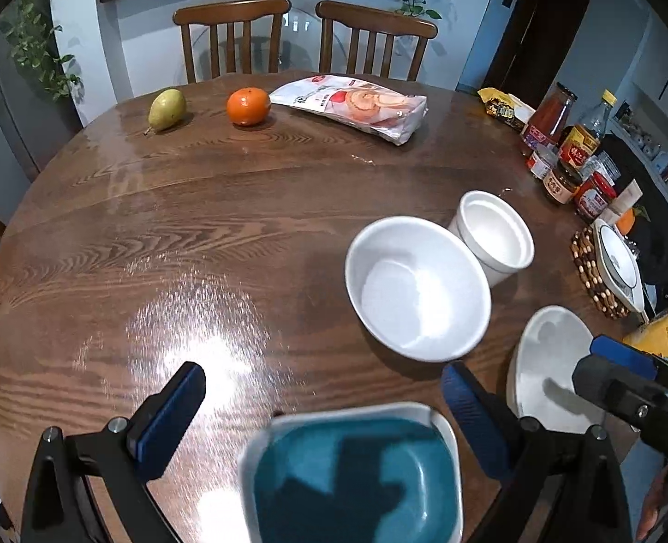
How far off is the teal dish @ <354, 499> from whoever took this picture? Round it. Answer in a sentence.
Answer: The distance from the camera to the teal dish @ <354, 499> is 0.15 m.
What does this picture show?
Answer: Robot grippers are held over a brown wooden table with white bowls, a teal dish, fruit, a snack bag and a group of bottles and jars, with two wooden chairs behind it.
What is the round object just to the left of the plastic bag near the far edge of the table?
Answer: An orange fruit
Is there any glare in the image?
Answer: Yes, bright light reflects off the shiny tabletop on the left side.
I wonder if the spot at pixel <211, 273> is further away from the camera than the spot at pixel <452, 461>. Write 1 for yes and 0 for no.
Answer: 1
